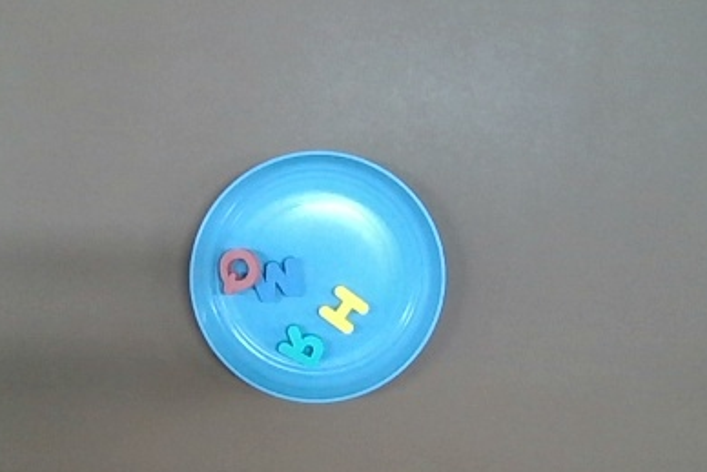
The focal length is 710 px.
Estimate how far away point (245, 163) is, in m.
0.550
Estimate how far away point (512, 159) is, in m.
0.550
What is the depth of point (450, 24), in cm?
53.2
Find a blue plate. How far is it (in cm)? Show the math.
Pixel: (317, 261)
Edges: (190, 277), (445, 277)
Size in the image = 445 - 190 = 255 px
Physical size ≈ 19.7 cm
Distance from the camera = focal length * physical size / size in the image = 710 * 19.7 / 255 = 54.9 cm
